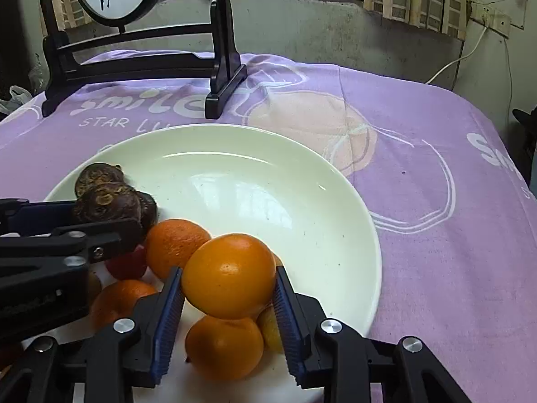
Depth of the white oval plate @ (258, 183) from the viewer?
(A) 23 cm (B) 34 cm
A
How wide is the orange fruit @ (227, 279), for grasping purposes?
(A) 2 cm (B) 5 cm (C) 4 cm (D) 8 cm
C
